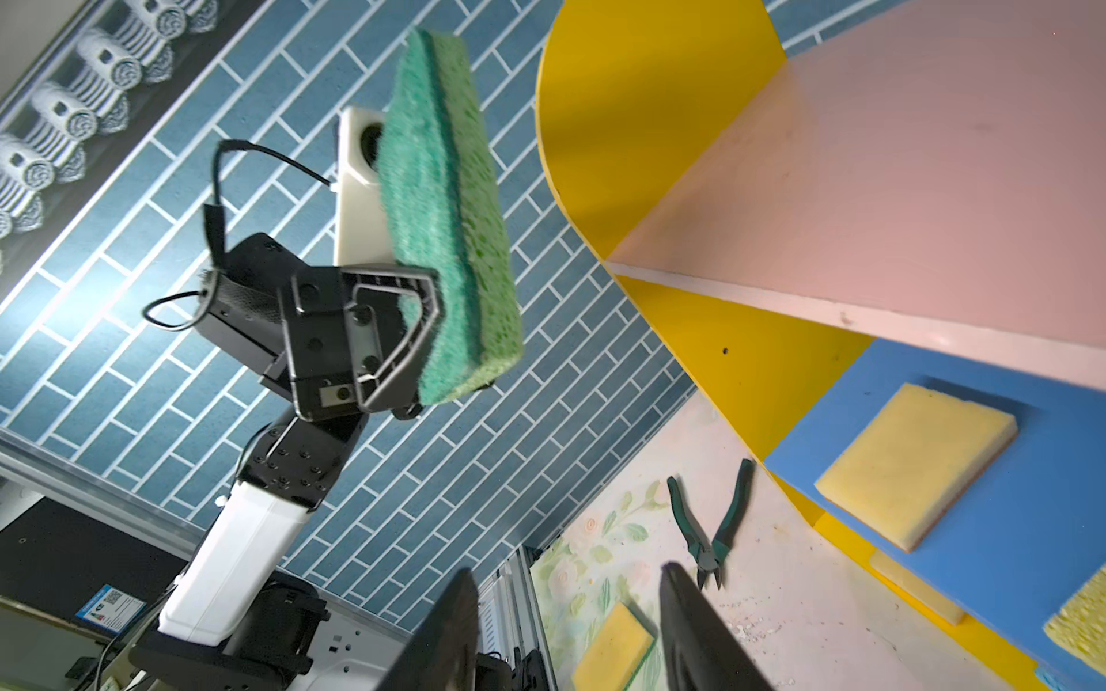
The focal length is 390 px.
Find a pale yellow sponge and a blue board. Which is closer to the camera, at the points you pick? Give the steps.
Pale yellow sponge: pixel (935, 437), depth ≈ 29.6 cm
Blue board: pixel (1015, 545), depth ≈ 24.6 cm
Comparison: 24.6 < 29.6
Closer to the camera: blue board
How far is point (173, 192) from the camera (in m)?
0.51
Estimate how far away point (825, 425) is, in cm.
38.6
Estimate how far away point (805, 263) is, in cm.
14.3
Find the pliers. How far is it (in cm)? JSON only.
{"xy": [708, 553], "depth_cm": 52.2}
